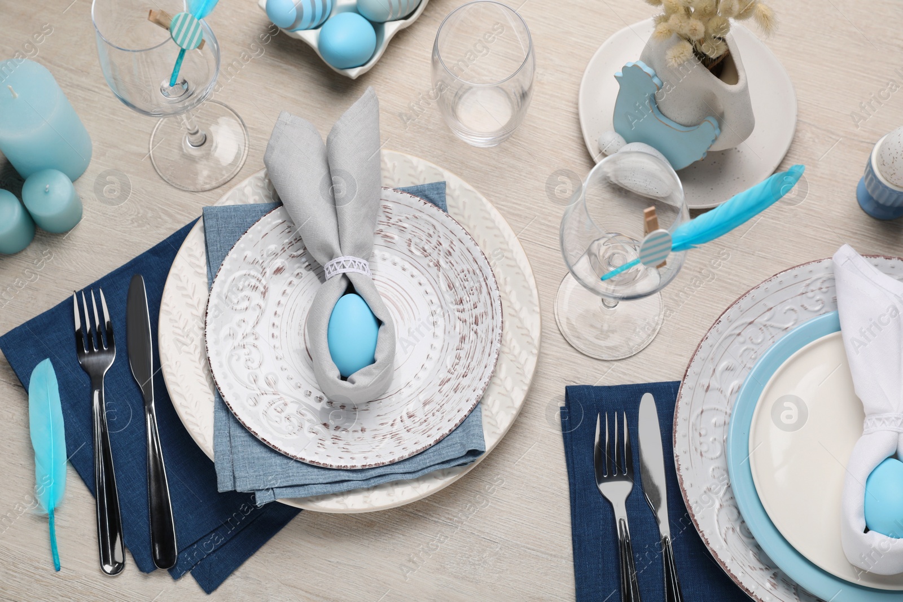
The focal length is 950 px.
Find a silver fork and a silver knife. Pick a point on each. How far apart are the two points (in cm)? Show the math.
Silver fork: pixel (105, 475), depth ≈ 72.0 cm
Silver knife: pixel (156, 452), depth ≈ 72.7 cm
Difference in the image plane ≈ 4.0 cm
Depth difference = 72.7 - 72.0 = 0.7 cm
Straight-line distance = √(difference in the image plane² + depth difference²) = √(4.0² + 0.7²) = 4.1 cm
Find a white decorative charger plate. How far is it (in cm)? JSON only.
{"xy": [496, 394], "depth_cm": 71.5}
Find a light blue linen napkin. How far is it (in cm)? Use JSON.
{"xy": [291, 472], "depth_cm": 68.9}
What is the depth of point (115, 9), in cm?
72.3
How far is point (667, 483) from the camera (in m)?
0.72
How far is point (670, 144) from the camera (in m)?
0.74
